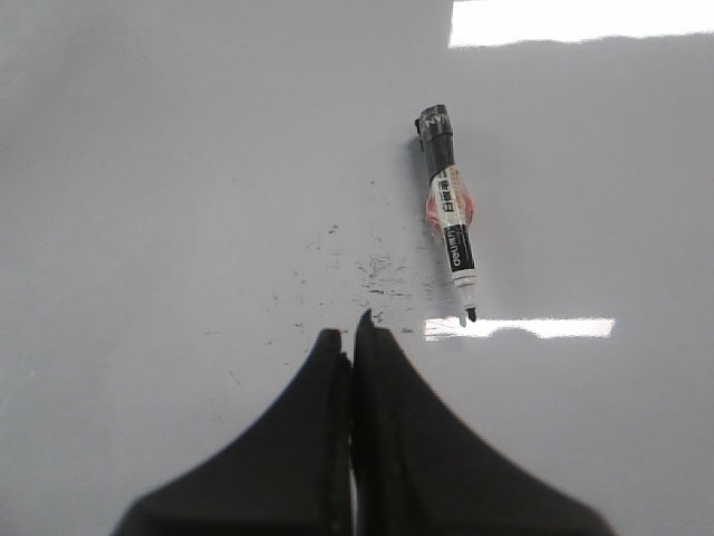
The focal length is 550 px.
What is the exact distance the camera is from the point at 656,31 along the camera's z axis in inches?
14.81

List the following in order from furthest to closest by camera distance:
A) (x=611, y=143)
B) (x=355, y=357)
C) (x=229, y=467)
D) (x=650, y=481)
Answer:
1. (x=611, y=143)
2. (x=650, y=481)
3. (x=355, y=357)
4. (x=229, y=467)

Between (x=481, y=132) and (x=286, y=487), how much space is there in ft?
1.119

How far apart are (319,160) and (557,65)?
174 mm

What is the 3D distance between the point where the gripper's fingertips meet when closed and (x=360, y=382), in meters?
0.023

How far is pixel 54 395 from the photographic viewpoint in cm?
34.8

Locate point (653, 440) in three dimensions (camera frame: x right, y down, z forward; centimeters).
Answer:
(17.3, 11.4, 32.4)

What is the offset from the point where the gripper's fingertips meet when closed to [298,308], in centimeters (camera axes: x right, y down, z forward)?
(-3.8, 0.7, 23.7)

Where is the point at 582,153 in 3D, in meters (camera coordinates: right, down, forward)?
(0.148, -0.061, 0.364)

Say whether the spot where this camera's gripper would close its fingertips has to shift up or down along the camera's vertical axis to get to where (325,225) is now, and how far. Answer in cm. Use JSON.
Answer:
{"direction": "up", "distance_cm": 4.7}

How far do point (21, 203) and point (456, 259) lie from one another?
0.963ft

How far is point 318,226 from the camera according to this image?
36.4cm

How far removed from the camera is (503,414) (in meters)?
0.333

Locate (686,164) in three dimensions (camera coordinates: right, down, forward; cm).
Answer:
(21.3, -5.2, 36.0)

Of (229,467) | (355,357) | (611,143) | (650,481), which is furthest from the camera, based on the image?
(611,143)

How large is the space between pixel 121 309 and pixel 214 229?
0.079 m

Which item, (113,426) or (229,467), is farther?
(113,426)

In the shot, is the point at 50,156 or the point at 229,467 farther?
the point at 50,156

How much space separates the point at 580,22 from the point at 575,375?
0.237 meters

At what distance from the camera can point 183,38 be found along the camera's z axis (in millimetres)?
395

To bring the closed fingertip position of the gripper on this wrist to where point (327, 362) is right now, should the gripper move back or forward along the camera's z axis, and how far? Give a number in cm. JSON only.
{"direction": "back", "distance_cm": 2.2}

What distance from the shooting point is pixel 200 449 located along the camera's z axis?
1.106 feet

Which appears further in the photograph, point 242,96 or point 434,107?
point 242,96

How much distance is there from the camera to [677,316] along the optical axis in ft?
1.119

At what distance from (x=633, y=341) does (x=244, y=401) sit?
241 millimetres

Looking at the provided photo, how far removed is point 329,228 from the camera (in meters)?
0.363

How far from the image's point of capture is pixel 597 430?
32.8cm
